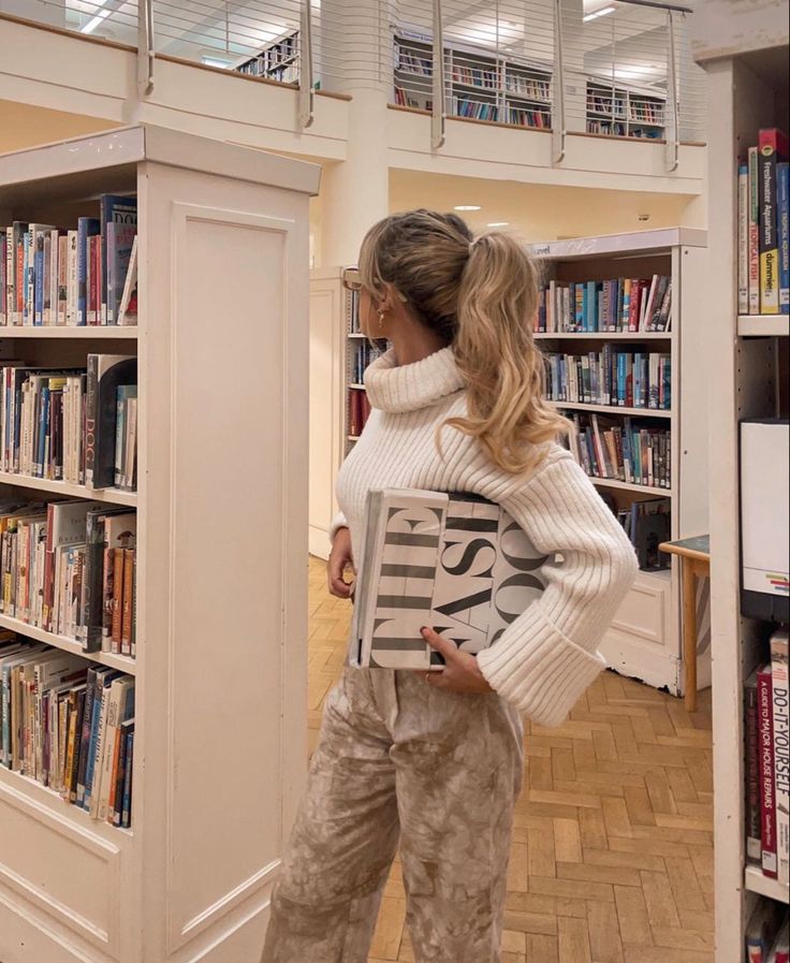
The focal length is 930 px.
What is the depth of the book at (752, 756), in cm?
123.8
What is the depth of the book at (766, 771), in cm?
121.5
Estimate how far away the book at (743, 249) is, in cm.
117.6
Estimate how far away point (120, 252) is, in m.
2.053
